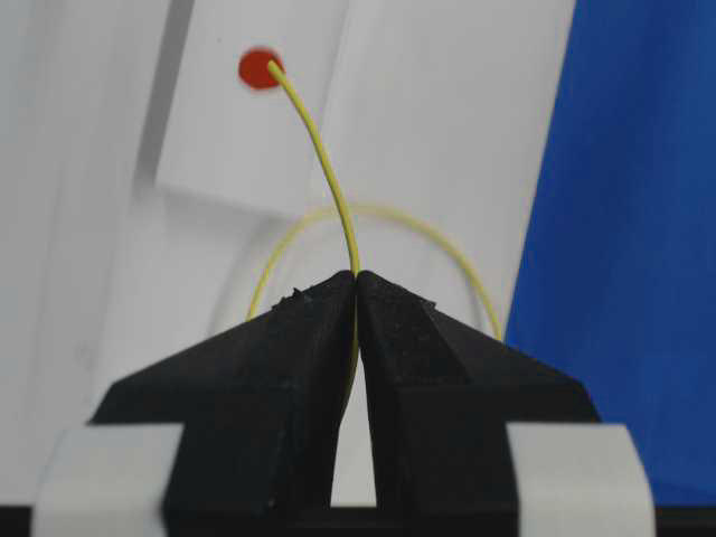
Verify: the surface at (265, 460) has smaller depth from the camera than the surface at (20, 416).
Yes.
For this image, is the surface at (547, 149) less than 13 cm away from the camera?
No.
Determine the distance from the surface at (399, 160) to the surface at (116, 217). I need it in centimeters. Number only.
11.4
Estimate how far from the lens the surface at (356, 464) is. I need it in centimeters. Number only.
29.8
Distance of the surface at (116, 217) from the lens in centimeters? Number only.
27.5
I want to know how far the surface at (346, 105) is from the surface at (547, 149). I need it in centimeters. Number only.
8.7
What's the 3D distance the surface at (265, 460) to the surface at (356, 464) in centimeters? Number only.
24.2
